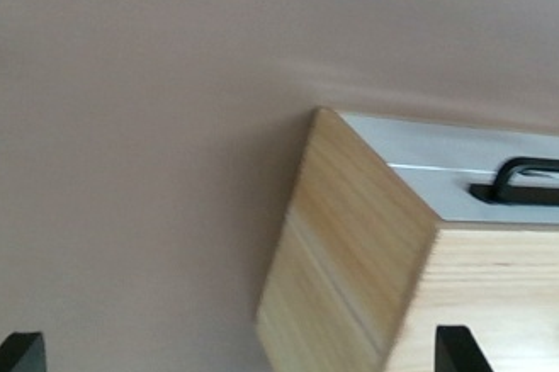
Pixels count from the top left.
### Is the handle found on the right side of the jaws from the camera's view?
(A) Yes
(B) No
(A)

